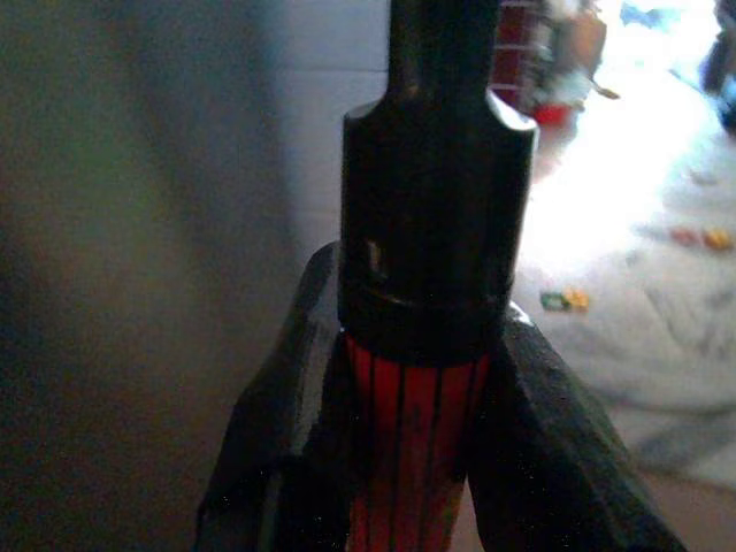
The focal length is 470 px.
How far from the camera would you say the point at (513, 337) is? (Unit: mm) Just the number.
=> 69
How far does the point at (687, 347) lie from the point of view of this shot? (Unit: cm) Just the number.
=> 114.5
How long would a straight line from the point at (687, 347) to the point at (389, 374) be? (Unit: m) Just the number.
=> 1.342
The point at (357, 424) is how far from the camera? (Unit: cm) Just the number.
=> 7.0
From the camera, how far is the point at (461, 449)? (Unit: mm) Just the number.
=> 71
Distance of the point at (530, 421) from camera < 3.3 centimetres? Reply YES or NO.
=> NO.
